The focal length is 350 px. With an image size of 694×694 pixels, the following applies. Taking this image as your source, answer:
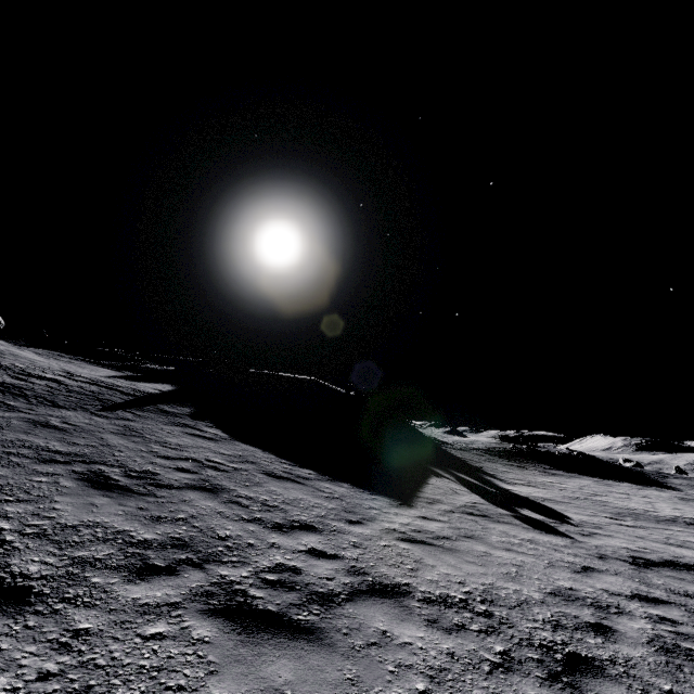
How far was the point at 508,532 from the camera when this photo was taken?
8.64m

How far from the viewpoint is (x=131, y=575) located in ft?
12.5

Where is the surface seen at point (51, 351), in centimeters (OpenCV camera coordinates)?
(-2837, 47, 3331)

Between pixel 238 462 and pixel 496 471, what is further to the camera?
pixel 496 471

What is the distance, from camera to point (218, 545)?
490 centimetres

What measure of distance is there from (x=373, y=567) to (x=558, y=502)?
13.7 meters

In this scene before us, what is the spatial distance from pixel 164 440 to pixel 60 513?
5.46 m

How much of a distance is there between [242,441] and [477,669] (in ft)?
34.6

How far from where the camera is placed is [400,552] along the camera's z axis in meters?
6.05

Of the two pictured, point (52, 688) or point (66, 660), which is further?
point (66, 660)

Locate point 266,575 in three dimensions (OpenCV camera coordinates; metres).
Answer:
(-1.02, 2.89, 4.39)

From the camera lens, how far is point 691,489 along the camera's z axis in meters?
34.2

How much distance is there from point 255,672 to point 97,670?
1.17 meters

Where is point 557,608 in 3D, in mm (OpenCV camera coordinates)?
(3072, 3815, 5055)

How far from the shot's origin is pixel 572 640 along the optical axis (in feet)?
14.0

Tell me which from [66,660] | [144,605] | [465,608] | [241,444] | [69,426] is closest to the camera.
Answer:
[66,660]

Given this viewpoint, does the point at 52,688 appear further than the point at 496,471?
No

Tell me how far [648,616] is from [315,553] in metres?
5.27

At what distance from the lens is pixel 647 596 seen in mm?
6160

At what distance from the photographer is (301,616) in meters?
3.70

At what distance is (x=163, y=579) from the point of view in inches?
152

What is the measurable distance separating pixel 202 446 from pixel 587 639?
9.65 meters

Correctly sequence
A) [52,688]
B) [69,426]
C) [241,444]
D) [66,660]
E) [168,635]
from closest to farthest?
[52,688]
[66,660]
[168,635]
[69,426]
[241,444]
